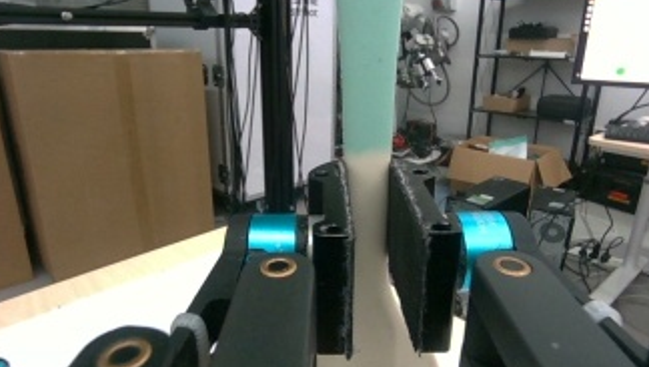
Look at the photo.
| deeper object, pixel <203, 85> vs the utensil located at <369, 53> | Pixel <203, 85>. |
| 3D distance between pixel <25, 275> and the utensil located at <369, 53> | 2.08 meters. |
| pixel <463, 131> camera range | 3.36 meters. |
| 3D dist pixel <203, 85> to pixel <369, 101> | 2.06 meters. |
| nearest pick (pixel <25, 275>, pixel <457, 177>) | Pixel <25, 275>. |
